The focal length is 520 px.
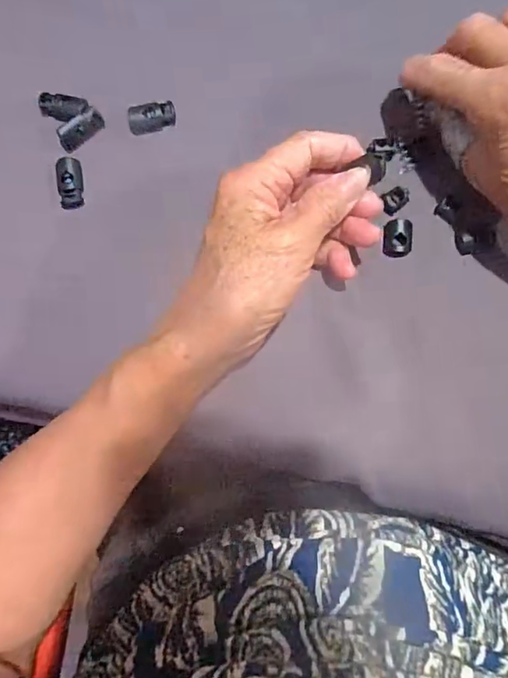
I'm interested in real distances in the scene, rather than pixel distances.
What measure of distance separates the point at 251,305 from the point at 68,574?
178mm

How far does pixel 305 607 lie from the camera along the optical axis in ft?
0.905

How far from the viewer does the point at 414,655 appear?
0.831ft

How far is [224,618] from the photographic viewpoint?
0.284 m

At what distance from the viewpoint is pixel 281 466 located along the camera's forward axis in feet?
0.977

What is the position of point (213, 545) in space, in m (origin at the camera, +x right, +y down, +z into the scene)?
(-0.025, 0.128, 0.324)

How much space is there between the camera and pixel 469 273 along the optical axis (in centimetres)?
30.7

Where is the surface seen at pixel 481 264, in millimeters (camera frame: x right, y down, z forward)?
(135, -44, 306)

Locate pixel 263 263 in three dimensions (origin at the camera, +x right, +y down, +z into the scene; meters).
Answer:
(0.004, -0.034, 0.234)

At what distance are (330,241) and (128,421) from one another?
146 mm

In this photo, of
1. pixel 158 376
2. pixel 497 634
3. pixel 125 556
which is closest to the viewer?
pixel 158 376

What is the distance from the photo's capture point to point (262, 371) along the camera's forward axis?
298mm

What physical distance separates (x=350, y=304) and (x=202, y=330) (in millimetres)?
106

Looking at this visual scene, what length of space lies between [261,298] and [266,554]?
0.166m

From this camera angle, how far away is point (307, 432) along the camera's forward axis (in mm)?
297

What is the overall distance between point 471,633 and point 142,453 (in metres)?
0.194

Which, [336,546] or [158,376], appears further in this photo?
[336,546]

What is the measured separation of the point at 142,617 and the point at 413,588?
0.545ft

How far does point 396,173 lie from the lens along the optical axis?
0.311 m

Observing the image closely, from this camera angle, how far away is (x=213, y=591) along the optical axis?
304 millimetres

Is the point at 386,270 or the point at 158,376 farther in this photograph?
the point at 386,270

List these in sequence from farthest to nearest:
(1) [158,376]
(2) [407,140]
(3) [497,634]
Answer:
1. (2) [407,140]
2. (3) [497,634]
3. (1) [158,376]

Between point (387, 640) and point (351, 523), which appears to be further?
point (351, 523)
